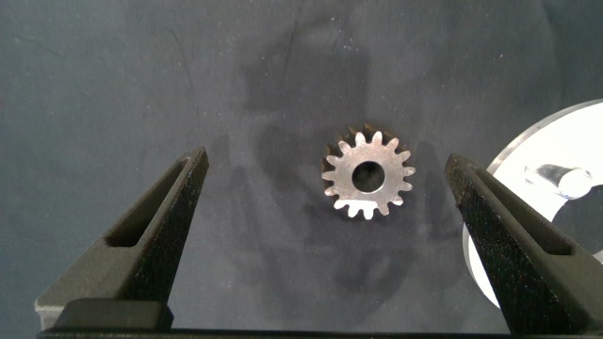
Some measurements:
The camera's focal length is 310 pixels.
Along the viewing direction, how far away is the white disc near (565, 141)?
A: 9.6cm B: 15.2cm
B

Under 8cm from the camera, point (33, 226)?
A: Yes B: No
B

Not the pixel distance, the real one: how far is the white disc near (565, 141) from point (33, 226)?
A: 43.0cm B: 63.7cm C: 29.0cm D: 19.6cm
C

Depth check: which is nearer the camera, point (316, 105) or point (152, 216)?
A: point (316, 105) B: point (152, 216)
B

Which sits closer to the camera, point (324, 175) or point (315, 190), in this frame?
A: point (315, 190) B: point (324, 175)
B

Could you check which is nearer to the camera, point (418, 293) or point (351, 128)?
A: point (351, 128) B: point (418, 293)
A

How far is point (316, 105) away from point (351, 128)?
2.2cm.

